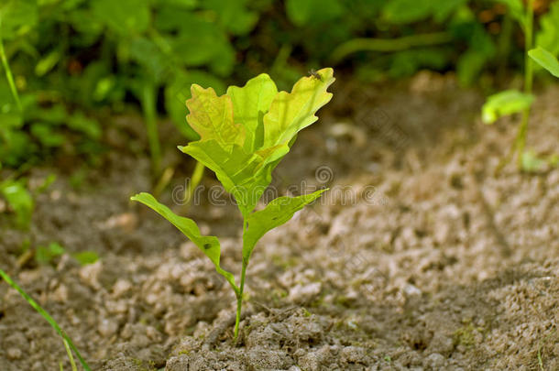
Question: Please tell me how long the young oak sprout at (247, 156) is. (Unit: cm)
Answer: 12.2

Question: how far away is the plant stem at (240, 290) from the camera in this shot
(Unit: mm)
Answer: 399

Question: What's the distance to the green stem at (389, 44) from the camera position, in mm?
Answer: 748

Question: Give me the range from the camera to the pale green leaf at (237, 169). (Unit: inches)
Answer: 15.1

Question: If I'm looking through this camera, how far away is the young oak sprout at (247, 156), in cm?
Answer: 38.1

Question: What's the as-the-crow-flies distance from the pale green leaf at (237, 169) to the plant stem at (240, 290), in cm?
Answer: 6.1

